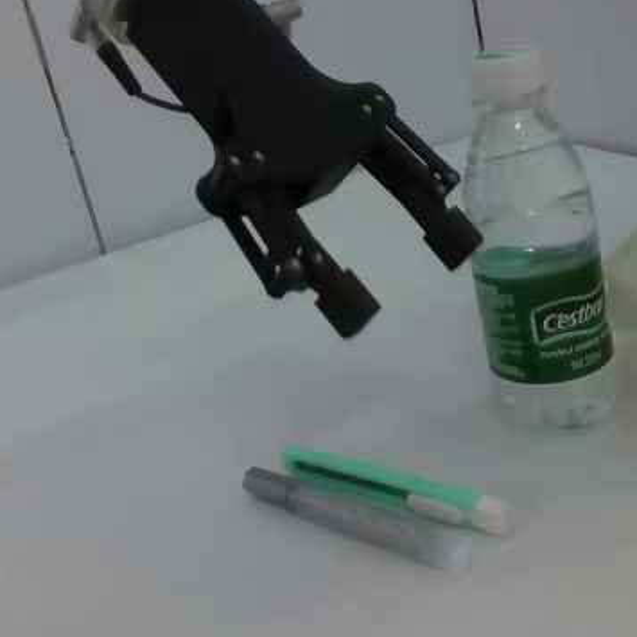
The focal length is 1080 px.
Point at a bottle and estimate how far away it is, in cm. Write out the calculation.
Position in the image: (539, 271)
Opposite edges: (507, 51), (559, 428)
Apparent size = sqrt((559 - 507)^2 + (428 - 51)^2) = 381 px
True size: about 17.7 cm
Distance from the camera = focal length * true size / apparent size = 1080 * 17.7 / 381 = 50.2 cm
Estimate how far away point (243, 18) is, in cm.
40.9
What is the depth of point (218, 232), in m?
0.954
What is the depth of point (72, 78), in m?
0.924
